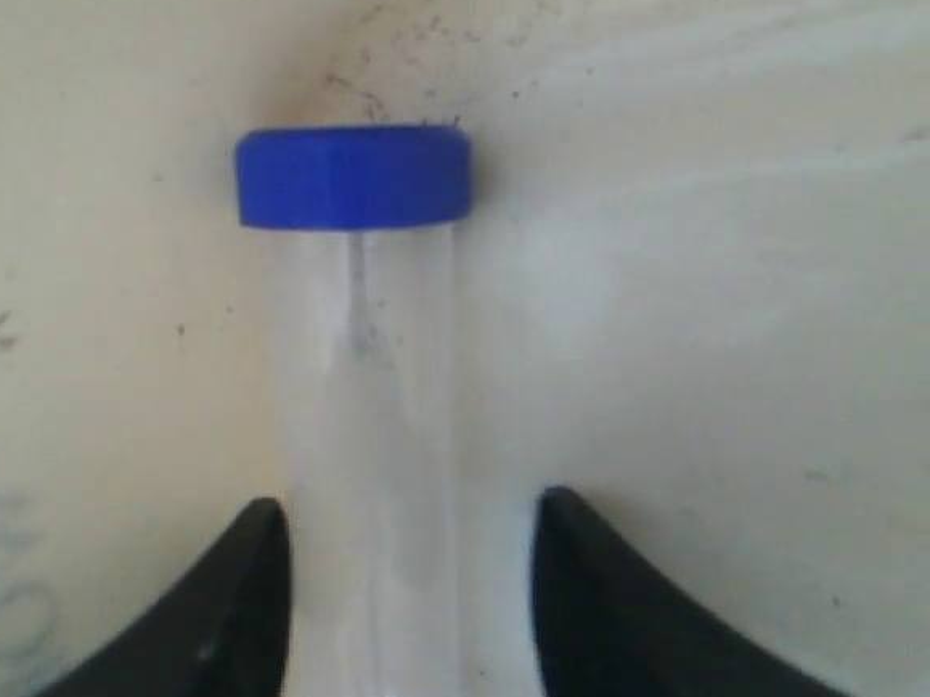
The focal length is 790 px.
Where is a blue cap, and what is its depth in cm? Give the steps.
Location: (375, 177)
Edges: (353, 128), (356, 231)
Apparent span = √((356 − 353)² + (231 − 128)²) = 103 px
True span ≈ 1.2 cm
Depth = focal length × true span ÷ apparent span = 790 × 1.2 ÷ 103 = 9.2 cm
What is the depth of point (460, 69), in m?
0.106
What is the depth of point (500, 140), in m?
0.106
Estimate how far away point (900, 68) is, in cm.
8.5
